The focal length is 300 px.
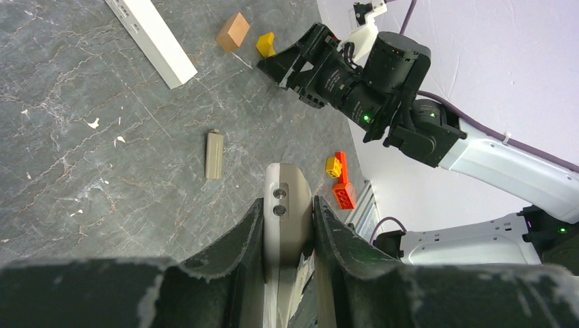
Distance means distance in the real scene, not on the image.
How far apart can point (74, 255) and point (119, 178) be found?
7.1 centimetres

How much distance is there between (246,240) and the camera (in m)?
0.089

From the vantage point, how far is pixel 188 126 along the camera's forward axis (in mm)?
342

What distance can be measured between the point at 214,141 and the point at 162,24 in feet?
0.446

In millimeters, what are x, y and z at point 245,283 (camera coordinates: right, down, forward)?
(-12, 28, 70)

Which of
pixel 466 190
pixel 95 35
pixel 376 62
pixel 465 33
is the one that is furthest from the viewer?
pixel 466 190

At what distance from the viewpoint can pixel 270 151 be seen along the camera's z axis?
0.472m

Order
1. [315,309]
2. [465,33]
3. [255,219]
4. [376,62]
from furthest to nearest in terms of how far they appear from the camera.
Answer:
[465,33], [315,309], [376,62], [255,219]

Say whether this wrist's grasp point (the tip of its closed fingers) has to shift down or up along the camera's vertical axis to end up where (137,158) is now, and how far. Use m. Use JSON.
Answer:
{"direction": "up", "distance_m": 0.024}

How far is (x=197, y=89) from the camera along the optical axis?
359 mm

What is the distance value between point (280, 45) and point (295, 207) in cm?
47.7

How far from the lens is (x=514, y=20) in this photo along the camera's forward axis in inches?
23.15

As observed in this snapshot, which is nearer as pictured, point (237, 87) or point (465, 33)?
point (237, 87)

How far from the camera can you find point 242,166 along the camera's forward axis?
412 millimetres

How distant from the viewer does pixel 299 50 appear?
0.410 m

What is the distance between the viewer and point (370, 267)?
0.065 metres

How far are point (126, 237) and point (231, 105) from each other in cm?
21.4

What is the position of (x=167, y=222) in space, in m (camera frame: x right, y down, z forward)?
(-0.131, 0.060, 0.304)

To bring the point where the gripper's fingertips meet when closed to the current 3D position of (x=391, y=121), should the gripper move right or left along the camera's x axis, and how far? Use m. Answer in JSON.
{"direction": "right", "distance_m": 0.127}

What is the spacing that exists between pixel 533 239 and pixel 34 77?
0.586 m

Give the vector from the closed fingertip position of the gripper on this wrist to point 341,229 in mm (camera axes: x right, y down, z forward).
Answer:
(18, 3, -51)

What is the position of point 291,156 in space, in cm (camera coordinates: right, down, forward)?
(-0.5, -1.4, 52.3)

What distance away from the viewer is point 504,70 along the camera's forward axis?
2.052ft

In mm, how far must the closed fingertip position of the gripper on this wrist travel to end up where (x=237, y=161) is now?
267

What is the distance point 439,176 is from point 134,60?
0.736m

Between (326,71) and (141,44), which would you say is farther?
(326,71)

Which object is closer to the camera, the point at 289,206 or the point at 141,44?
the point at 289,206
